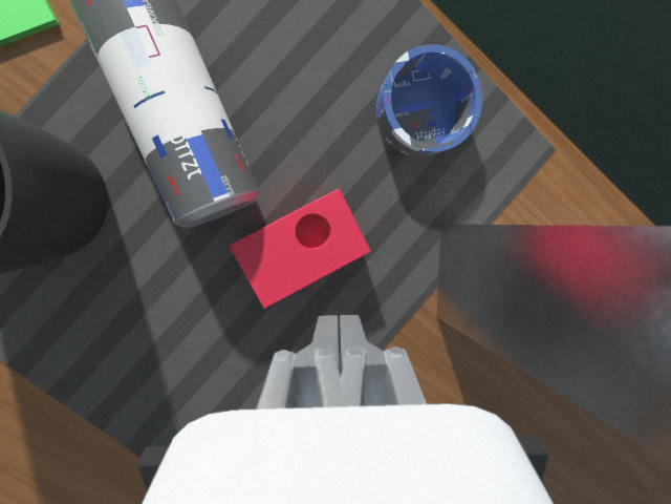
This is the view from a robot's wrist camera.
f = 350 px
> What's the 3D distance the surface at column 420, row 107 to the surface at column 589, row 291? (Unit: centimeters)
approx. 17.0 centimeters
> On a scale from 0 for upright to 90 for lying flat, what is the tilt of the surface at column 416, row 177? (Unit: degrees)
approx. 90 deg
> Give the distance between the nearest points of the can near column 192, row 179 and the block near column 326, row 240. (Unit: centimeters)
approx. 1.7 centimeters
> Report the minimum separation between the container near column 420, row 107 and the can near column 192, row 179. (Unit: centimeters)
approx. 9.2 centimeters
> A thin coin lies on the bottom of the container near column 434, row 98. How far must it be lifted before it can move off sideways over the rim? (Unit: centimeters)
approx. 2.4 centimeters
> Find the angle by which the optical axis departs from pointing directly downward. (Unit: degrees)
approx. 9 deg
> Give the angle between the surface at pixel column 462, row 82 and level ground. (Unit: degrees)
approx. 87 deg
